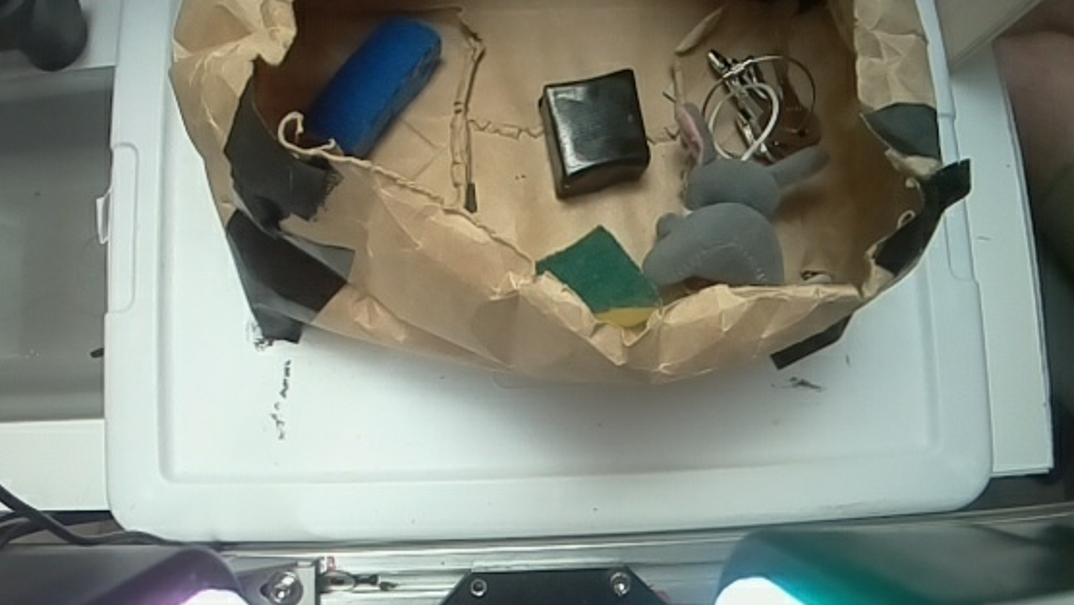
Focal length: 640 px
**Let me know whether the black box exceeds 7 centimeters in width.**
No.

**Please tell me the depth of the white board as seen from the camera.**
29.0 centimeters.

